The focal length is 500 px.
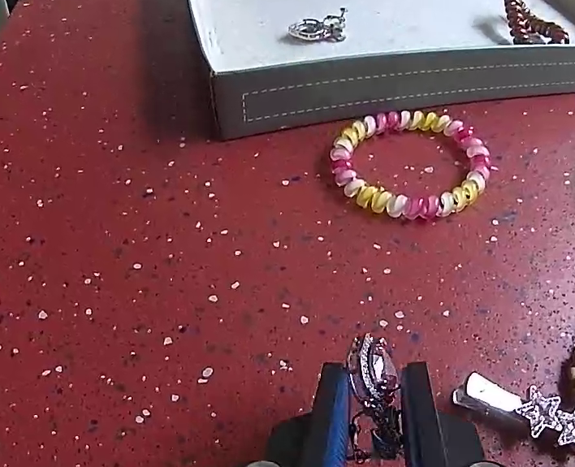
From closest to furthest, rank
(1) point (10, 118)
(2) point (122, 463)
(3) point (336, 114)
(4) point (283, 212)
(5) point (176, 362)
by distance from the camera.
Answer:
(2) point (122, 463), (5) point (176, 362), (4) point (283, 212), (3) point (336, 114), (1) point (10, 118)

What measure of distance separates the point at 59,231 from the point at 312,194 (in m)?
0.111

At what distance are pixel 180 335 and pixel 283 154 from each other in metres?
0.095

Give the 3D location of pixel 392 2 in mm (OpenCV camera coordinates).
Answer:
(68, -161, 316)

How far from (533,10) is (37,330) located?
37.7cm

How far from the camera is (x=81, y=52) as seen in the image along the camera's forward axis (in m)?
0.296

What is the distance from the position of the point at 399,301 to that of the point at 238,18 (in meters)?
0.221

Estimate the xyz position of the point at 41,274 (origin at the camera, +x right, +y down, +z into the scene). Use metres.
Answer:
(-0.103, 0.016, 0.190)

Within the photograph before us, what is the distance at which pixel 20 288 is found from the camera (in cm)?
18.6

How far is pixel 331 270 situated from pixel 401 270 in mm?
26

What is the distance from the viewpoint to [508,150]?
0.225 m

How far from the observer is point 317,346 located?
0.165 meters

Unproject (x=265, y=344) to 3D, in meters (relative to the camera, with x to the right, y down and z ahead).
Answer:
(-0.008, 0.037, 0.167)

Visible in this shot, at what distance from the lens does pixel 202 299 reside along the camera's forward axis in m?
0.179

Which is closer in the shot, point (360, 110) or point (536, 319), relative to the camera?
point (536, 319)

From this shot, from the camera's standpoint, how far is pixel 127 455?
0.145m

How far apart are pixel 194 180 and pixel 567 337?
165mm

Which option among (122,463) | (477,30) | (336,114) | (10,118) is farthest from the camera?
(477,30)

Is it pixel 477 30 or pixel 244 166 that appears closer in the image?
pixel 244 166

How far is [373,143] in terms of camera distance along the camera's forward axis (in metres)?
0.227

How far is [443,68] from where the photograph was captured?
0.734 feet

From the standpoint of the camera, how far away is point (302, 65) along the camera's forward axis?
0.676ft

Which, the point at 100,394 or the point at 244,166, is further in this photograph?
the point at 244,166
